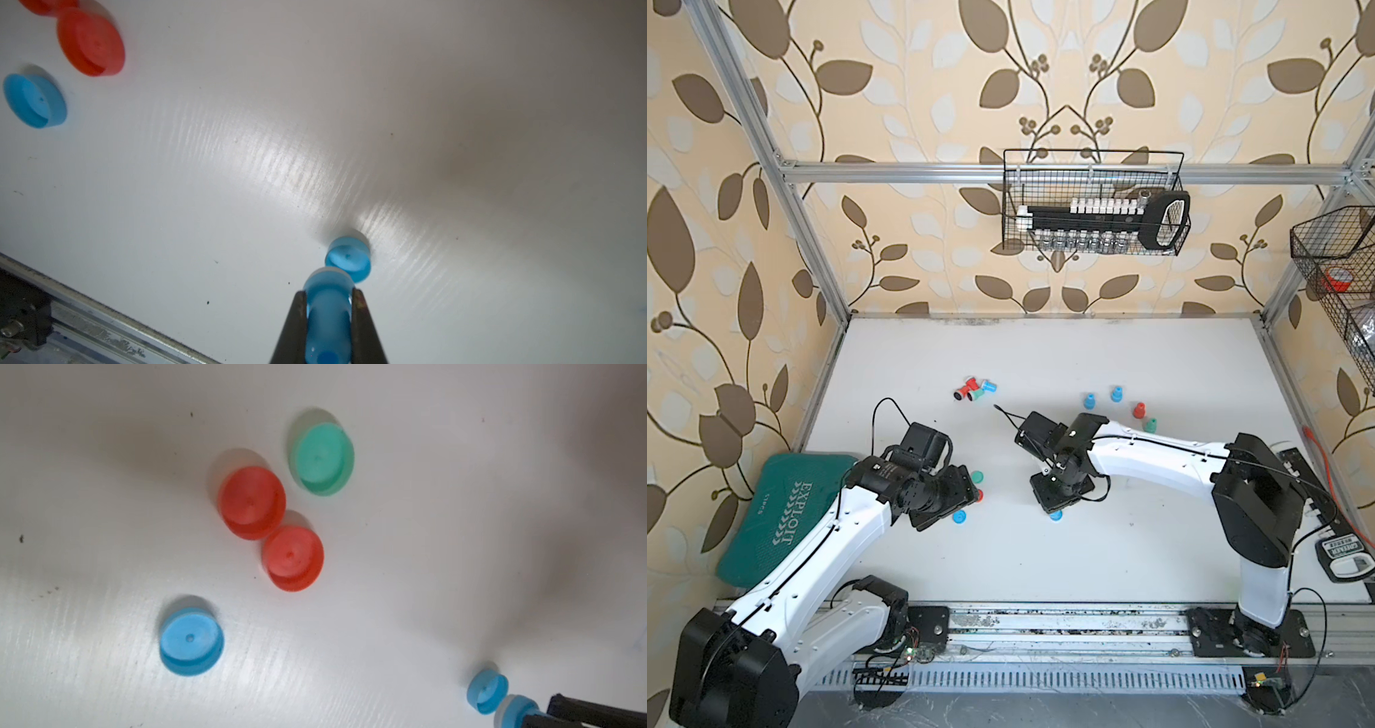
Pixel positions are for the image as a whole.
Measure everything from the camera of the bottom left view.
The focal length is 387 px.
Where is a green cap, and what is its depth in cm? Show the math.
Location: (322, 459)
Endpoints: (304, 429), (340, 489)
Apparent size = √((340 − 304)² + (489 − 429)²) = 70 px
Real size ≈ 2.8 cm
Depth = focal length × real size ÷ apparent size = 387 × 2.8 ÷ 70 = 15.5 cm
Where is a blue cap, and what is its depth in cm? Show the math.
Location: (191, 641)
Endpoints: (191, 607), (191, 676)
Apparent size = 676 − 607 = 69 px
Real size ≈ 2.8 cm
Depth = focal length × real size ÷ apparent size = 387 × 2.8 ÷ 69 = 15.7 cm
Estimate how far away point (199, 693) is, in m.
0.17
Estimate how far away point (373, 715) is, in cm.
21.5
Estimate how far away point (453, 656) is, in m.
0.23
